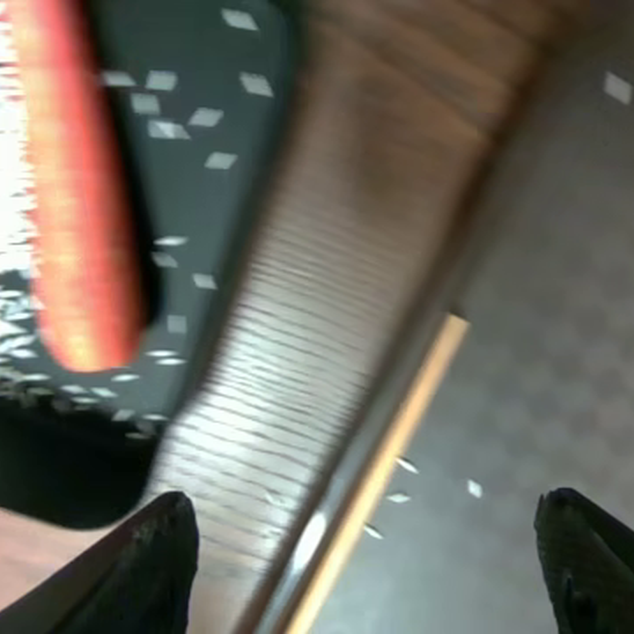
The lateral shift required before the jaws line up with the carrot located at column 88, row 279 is 3.3 inches left.
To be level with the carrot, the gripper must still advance 3.6 inches.
